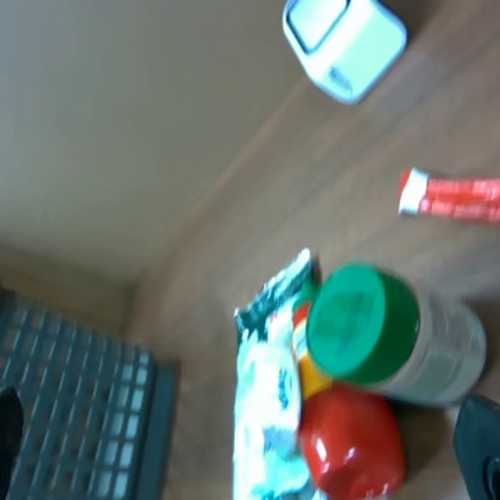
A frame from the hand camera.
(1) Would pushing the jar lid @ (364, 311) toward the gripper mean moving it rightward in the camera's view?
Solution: No.
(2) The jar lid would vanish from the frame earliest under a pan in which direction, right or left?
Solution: Left.
